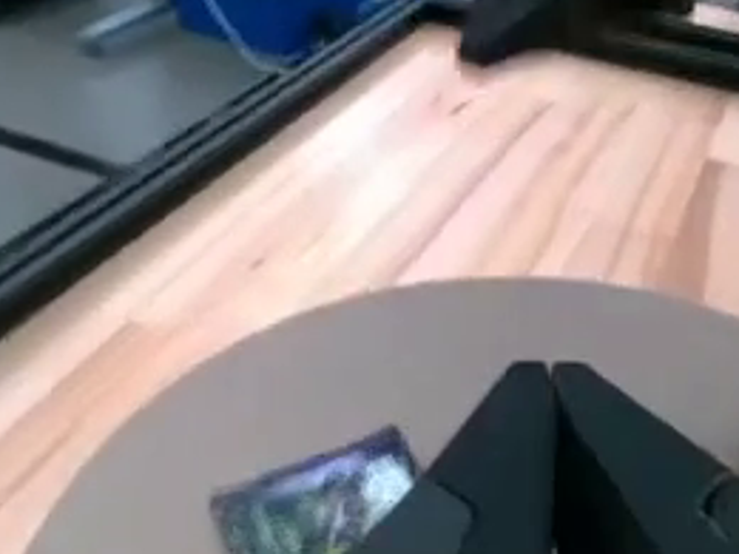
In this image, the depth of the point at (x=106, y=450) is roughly three hundred fifty-eight millimetres.
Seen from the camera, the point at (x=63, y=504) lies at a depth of three hundred thirty-seven millimetres.
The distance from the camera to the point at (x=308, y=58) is six hundred twenty-one millimetres.
